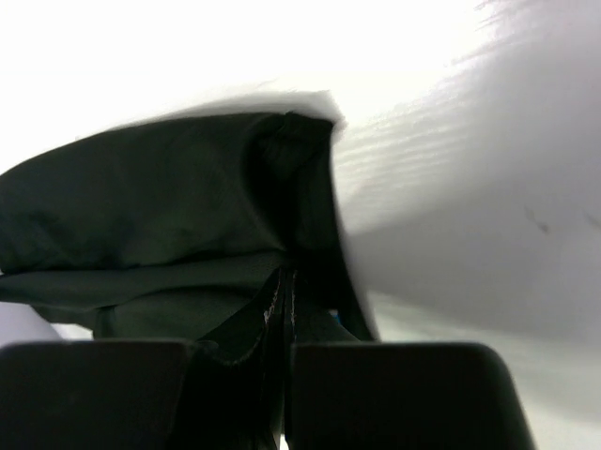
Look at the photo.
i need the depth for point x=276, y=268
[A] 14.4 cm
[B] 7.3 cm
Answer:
A
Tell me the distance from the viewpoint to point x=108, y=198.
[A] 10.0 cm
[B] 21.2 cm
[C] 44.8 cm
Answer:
B
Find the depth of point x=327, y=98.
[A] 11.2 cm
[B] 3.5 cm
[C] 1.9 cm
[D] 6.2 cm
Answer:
A
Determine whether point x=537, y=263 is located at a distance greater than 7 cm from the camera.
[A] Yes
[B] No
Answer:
A
